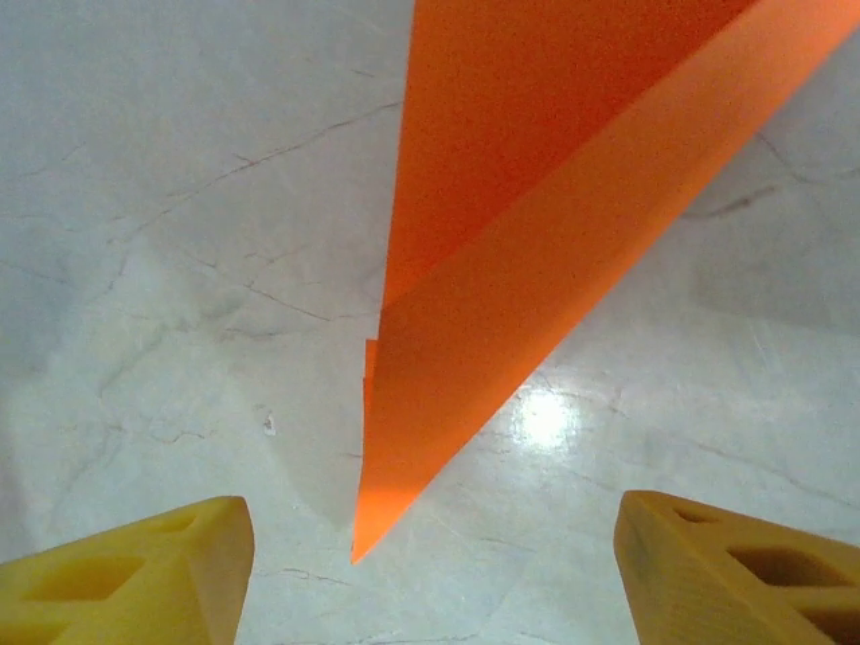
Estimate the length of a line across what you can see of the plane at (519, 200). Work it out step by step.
Actual span ≈ 6.6 cm
Opposite edges: (405, 94), (612, 286)
Span in the image = √((612 − 405)² + (286 − 94)²) = 282 px
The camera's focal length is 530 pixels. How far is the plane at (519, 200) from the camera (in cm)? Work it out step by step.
Distance = focal length × actual span / span in the image = 530 × 6.6 / 282 = 12.4 cm
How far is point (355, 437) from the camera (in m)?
0.177
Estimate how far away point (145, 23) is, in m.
0.151
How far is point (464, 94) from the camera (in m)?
0.118
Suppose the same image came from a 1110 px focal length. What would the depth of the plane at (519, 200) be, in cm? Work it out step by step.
Distance = focal length × actual span / span in the image = 1110 × 6.6 / 282 = 26.0 cm
